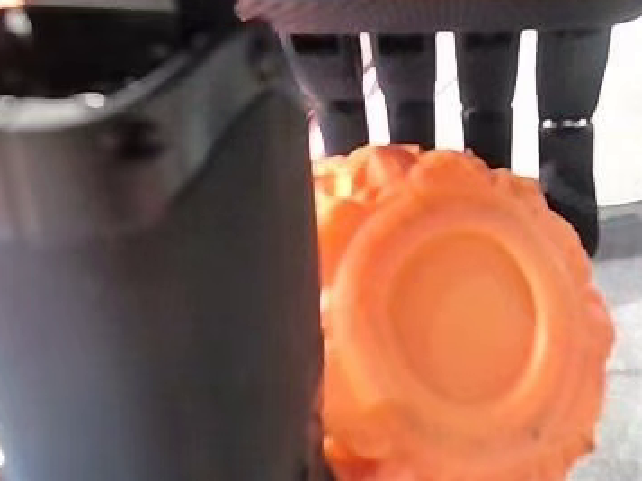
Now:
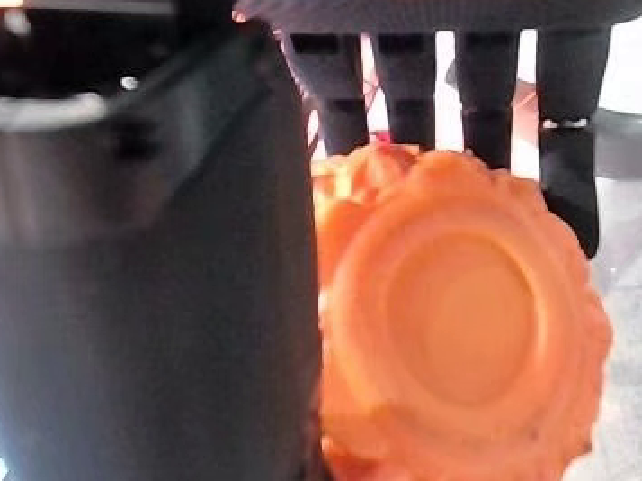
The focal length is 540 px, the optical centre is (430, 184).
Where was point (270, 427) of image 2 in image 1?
on the gripper
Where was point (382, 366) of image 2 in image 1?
moved
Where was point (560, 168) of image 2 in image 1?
moved
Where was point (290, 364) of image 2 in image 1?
on the gripper
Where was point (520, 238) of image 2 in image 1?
moved
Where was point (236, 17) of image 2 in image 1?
on the gripper
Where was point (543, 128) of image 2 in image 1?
on the gripper
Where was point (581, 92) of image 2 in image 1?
on the gripper
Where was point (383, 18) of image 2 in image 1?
on the gripper
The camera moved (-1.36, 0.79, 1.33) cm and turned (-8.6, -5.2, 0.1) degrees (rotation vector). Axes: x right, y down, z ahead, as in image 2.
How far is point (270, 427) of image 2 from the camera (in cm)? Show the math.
Match in image 1: it moves with the camera, so can't triangulate
Depth by eye ≈ 6.6 cm
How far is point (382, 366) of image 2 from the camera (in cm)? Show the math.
Match in image 1: it moved, so can't triangulate
Depth by eye ≈ 10.5 cm
